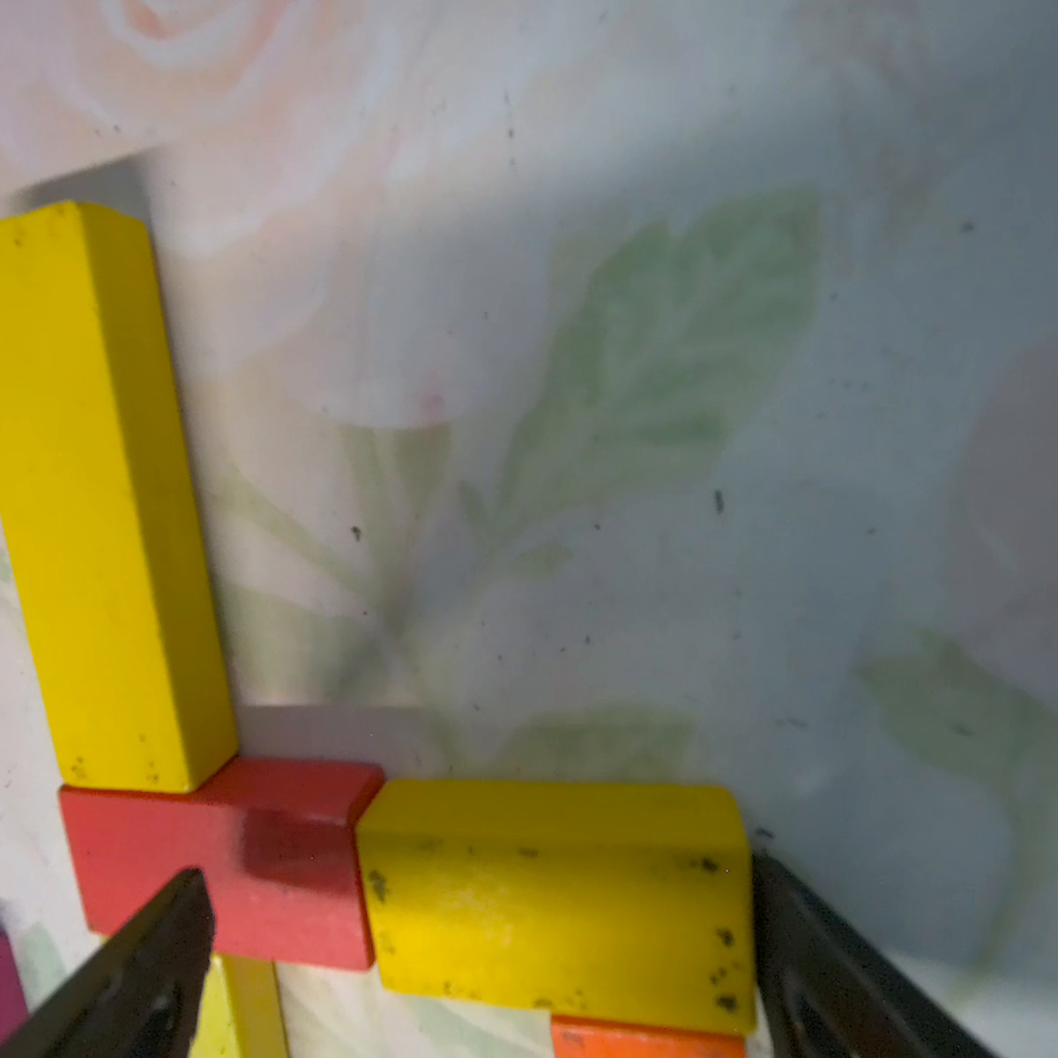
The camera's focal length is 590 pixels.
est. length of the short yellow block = 5.8 centimetres
